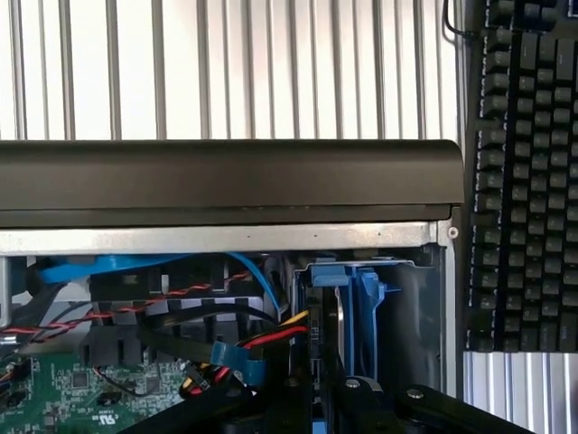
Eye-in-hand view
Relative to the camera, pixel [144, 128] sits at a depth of 0.321 metres.
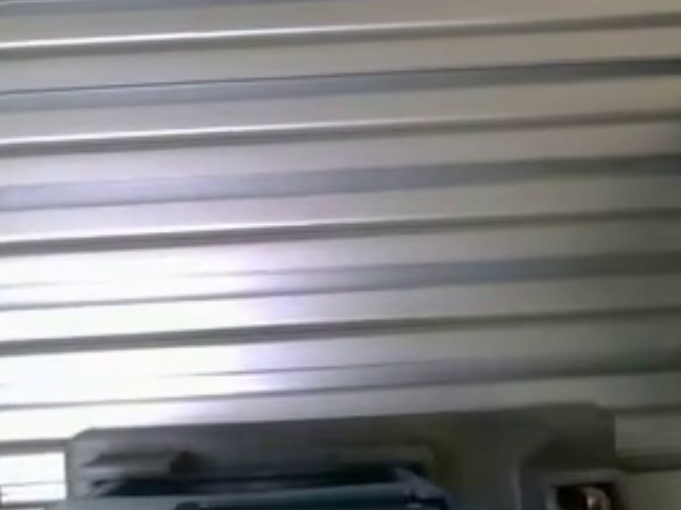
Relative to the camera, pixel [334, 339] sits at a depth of 0.369 metres.
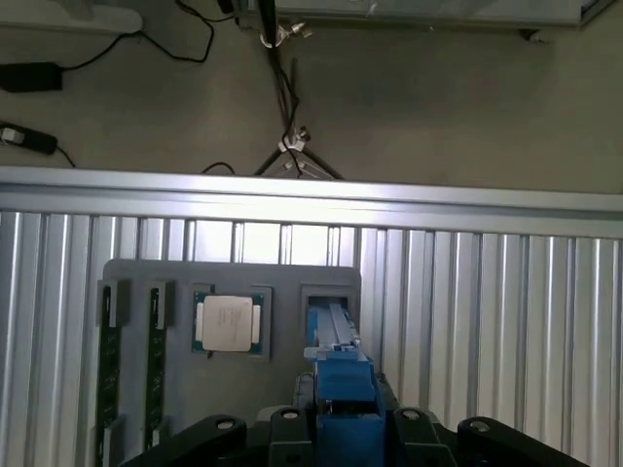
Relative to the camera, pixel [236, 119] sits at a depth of 1.141 metres.
